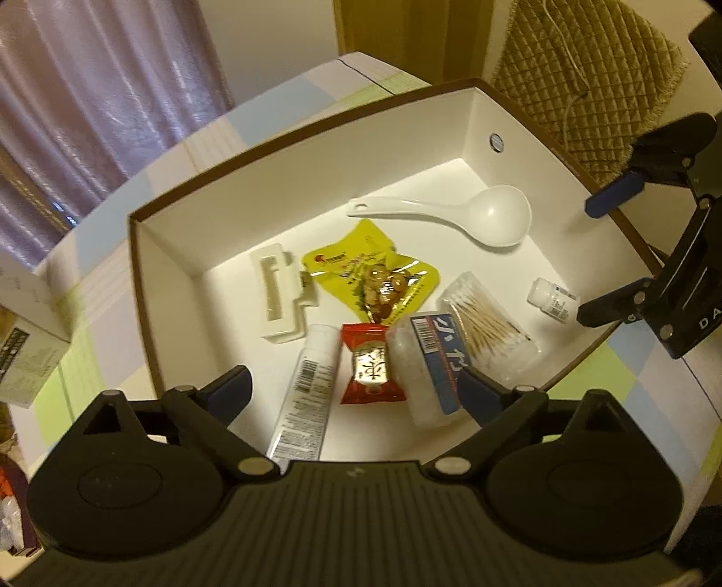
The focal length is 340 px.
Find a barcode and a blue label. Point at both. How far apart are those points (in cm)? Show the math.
Barcode: pixel (308, 370), depth ≈ 25.1 cm
Blue label: pixel (429, 366), depth ≈ 22.4 cm
Gap across the image ≈ 8.7 cm
Depth gap = 25.1 - 22.4 = 2.7 cm
Straight-line distance = √(gap across the image² + depth gap²) = √(8.7² + 2.7²) = 9.1 cm
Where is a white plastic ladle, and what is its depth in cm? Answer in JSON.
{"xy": [456, 217], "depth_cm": 31.8}
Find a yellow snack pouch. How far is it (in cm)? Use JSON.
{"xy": [374, 275], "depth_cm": 29.3}
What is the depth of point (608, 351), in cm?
26.2
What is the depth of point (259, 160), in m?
0.246
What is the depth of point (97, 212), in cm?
38.8
